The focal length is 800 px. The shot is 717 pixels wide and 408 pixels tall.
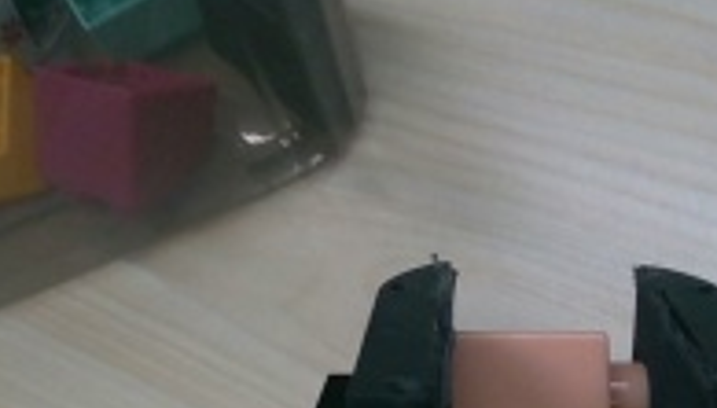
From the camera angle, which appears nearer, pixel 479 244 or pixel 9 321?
pixel 479 244

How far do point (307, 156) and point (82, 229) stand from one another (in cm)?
6.5

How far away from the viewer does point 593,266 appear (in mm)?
190

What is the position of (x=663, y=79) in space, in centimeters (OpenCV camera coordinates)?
(8.3, -3.4, 21.2)

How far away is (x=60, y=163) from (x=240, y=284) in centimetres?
5.9

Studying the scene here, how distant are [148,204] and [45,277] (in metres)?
0.034

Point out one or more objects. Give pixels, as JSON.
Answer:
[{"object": "magenta block", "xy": [130, 130]}]

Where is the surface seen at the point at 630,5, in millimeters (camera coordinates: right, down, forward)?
(78, -57, 227)

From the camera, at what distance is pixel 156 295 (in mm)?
217

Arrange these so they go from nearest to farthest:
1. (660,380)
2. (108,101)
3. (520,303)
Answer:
(660,380), (520,303), (108,101)

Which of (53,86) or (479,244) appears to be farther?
(53,86)

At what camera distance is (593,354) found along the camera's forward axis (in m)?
0.091

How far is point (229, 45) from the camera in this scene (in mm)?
243

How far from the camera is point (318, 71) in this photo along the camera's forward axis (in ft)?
0.747

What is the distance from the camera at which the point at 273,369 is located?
19.8 centimetres

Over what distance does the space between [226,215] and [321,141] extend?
0.033 m

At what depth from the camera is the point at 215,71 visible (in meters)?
0.244

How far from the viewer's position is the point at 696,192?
0.632 feet
